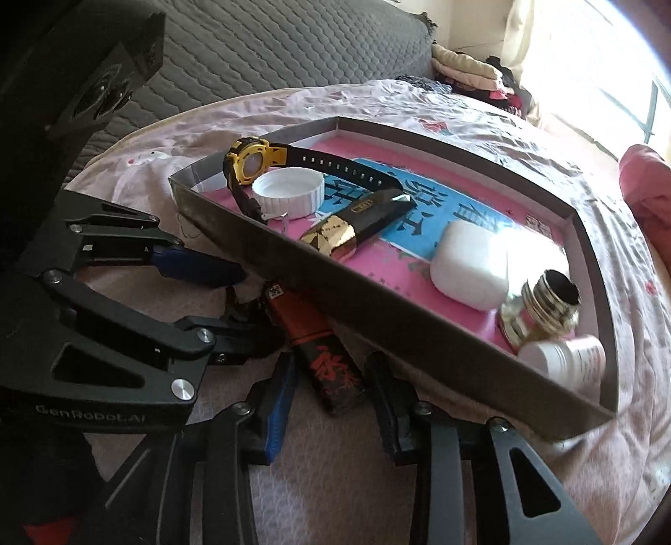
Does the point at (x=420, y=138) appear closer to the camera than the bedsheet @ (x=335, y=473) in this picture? No.
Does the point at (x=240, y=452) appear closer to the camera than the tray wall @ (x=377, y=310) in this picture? Yes.
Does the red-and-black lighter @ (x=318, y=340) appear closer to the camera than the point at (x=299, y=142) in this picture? Yes.
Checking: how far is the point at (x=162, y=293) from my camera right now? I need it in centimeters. Looks like 12.7 cm.
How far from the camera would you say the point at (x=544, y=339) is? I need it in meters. Close to 0.085 m.
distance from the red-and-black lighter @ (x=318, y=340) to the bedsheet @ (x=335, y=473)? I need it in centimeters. About 5.7 cm, straight-line.
